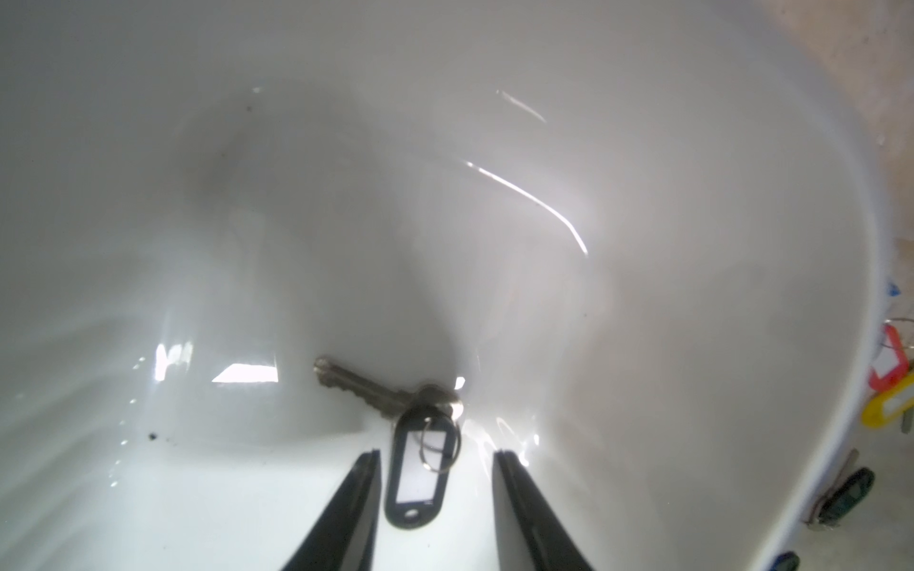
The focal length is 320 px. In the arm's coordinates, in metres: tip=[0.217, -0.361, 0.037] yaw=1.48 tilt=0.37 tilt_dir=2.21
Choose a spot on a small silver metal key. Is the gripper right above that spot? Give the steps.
Small silver metal key: at (392, 403)
Spot straight below the gripper: (432, 426)
Offset right in the picture ≈ -0.013 m
Offset up in the picture ≈ 0.009 m
Picture right, in the arm's axes = (cos(yaw), sin(yaw)) = (cos(1.48), sin(1.48)) = (0.091, 0.996)
Picture up, in the arm's axes = (-sin(yaw), cos(yaw)) = (-0.996, 0.091)
Move = offset right * picture right + offset up * picture up = -0.013 * (0.091, 0.996) + 0.009 * (-0.996, 0.091) = (-0.010, -0.012) m
Target = tip + move = (0.217, -0.361) + (-0.010, -0.012) = (0.207, -0.373) m
Length of the move = sqrt((-0.010)^2 + (-0.012)^2) = 0.016 m
Lined up (within 0.02 m)? 0.016 < 0.02, so yes
